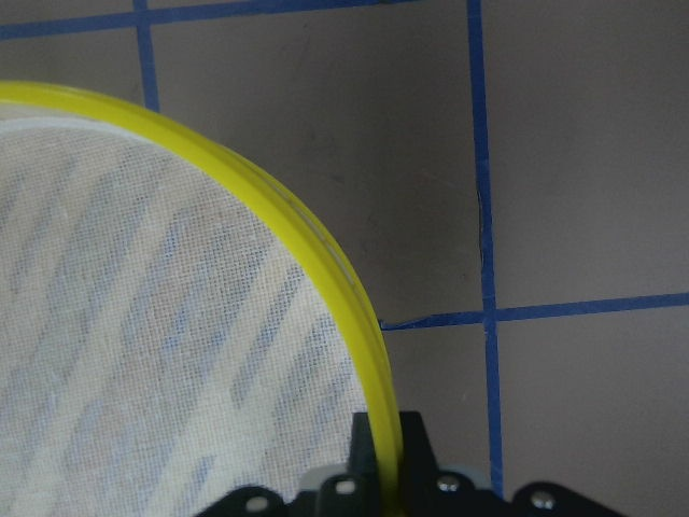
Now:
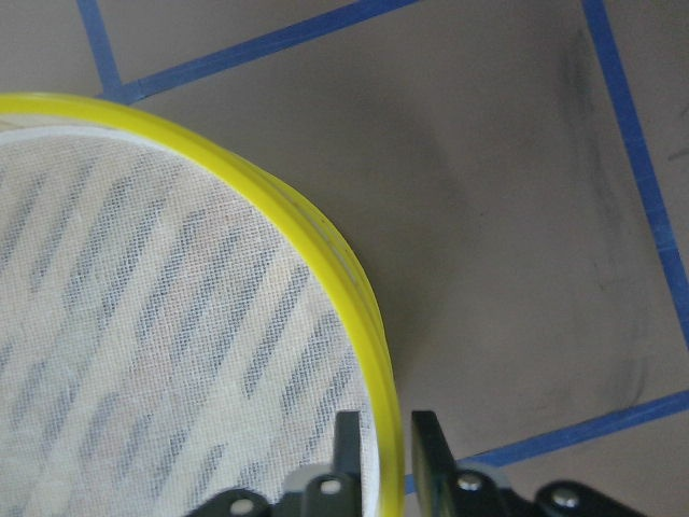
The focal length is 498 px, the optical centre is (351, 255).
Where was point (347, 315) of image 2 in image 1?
moved
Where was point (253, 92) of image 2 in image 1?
out of view
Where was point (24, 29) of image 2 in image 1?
out of view
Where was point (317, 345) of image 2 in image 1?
moved
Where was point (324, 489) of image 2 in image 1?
on the gripper
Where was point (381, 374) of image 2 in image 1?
moved
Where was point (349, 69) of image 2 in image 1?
out of view
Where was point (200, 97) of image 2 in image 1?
out of view
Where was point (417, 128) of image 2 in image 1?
hidden
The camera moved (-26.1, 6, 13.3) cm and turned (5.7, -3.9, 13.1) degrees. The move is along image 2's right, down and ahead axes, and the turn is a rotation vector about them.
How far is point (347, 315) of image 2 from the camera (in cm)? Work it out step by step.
In image 1: it moved, so can't triangulate
Depth ≈ 12.8 cm
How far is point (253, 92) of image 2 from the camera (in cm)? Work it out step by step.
In image 1: out of view, so can't triangulate
Depth ≈ 25.1 cm
